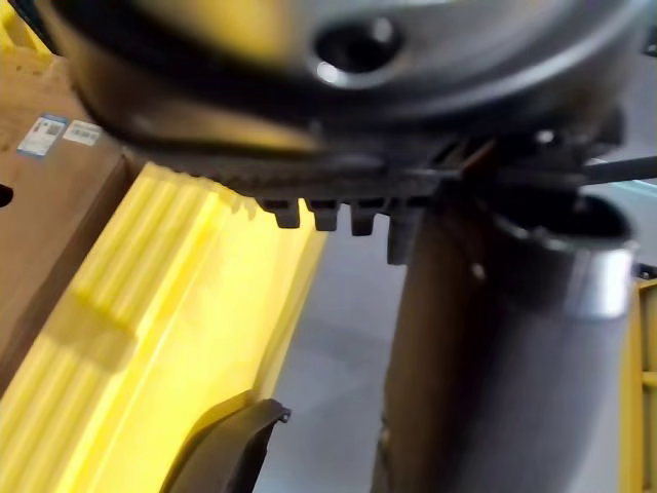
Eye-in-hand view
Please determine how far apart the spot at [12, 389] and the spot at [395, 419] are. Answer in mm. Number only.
171
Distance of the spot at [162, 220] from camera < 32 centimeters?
yep
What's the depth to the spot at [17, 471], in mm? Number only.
123
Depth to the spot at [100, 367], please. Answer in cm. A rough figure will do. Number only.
14
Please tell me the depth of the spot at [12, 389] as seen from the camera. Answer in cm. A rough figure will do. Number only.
13
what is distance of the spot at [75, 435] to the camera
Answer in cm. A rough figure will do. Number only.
13
